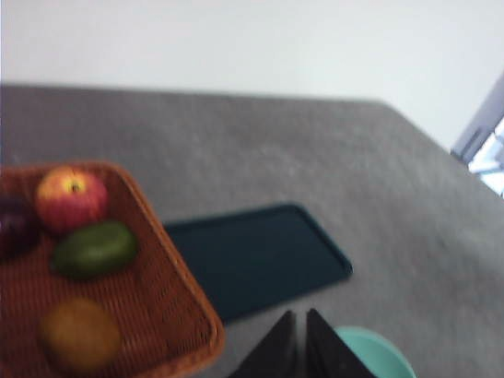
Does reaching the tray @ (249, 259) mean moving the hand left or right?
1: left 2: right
1: left
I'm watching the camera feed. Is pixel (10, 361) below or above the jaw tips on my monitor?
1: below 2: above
1: below
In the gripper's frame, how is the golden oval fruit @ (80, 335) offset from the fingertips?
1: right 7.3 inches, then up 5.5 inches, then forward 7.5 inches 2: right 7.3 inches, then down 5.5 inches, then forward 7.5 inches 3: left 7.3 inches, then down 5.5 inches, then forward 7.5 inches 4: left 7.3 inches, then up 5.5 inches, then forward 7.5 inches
3: left 7.3 inches, then down 5.5 inches, then forward 7.5 inches
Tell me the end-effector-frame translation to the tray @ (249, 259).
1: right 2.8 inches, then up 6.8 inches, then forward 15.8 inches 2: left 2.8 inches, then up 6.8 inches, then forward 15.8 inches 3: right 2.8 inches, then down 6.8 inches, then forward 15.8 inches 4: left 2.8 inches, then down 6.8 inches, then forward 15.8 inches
4: left 2.8 inches, then down 6.8 inches, then forward 15.8 inches
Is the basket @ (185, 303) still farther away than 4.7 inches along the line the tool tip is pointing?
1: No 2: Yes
2: Yes
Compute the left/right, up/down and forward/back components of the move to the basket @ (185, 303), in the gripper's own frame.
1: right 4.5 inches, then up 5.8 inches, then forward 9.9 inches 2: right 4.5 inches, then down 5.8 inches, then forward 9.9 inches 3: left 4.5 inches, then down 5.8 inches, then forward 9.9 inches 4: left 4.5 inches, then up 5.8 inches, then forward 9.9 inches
3: left 4.5 inches, then down 5.8 inches, then forward 9.9 inches
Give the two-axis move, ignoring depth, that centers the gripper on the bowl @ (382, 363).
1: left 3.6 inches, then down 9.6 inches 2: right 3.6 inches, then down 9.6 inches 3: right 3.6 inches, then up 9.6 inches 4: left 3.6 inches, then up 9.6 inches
2: right 3.6 inches, then down 9.6 inches
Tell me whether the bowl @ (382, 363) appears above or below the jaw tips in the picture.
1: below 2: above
1: below
